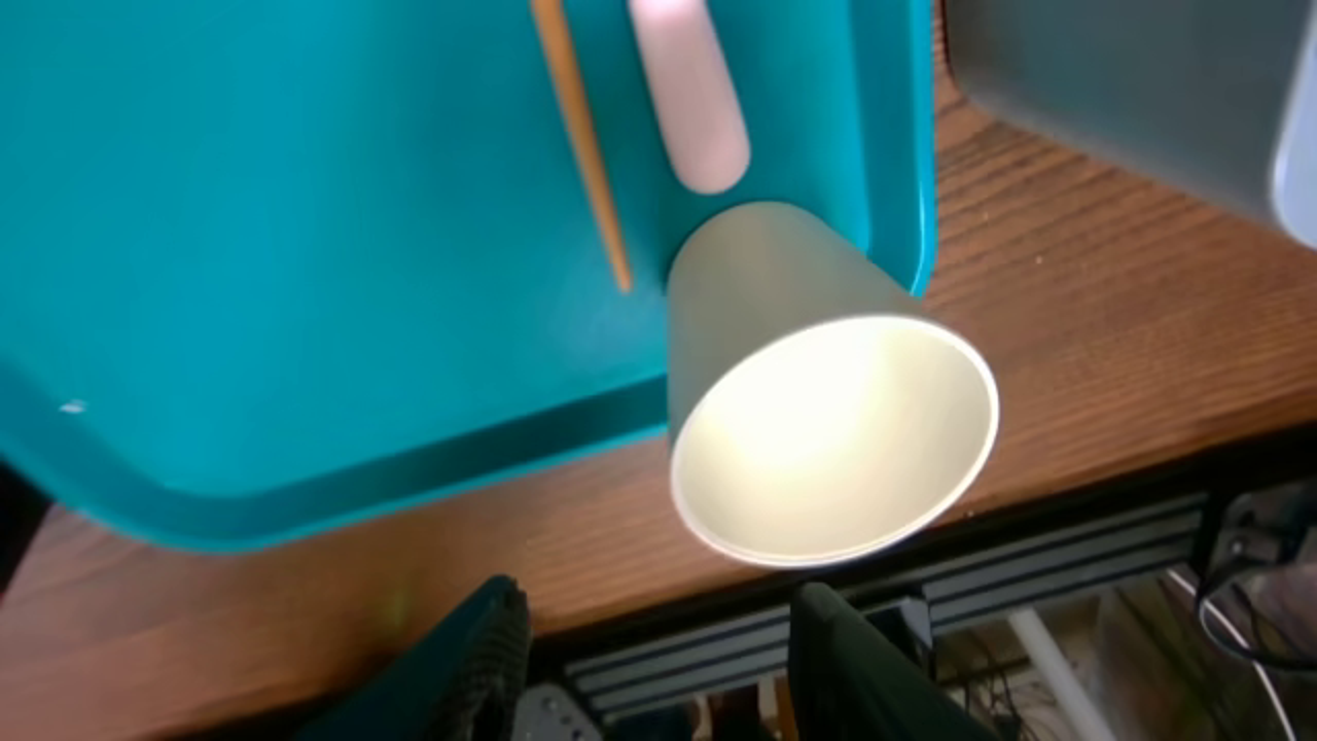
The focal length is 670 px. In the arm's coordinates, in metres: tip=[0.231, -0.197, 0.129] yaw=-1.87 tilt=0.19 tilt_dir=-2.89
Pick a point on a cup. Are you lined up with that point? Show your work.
Cup: pixel (890, 412)
Going straight down, the gripper lands at: (615, 235)
Error right in the picture ≈ 0.066 m
Error up in the picture ≈ -0.024 m
Picture right, in the arm's axes = (cos(yaw), sin(yaw)) = (cos(-1.87), sin(-1.87)) = (-0.295, -0.956)
Picture up, in the arm's axes = (-sin(yaw), cos(yaw)) = (0.956, -0.295)
Move = error right × picture right + error up × picture up = 0.066 × (-0.295, -0.956) + (-0.024) × (0.956, -0.295) = (-0.042, -0.056) m
Goal = tip + move = (0.231, -0.197) + (-0.042, -0.056) = (0.189, -0.253) m
Length of the move = √((-0.042)² + (-0.056)²) = 0.070 m
Lined up (within 0.02 m)? 0.070 ≥ 0.02, so no
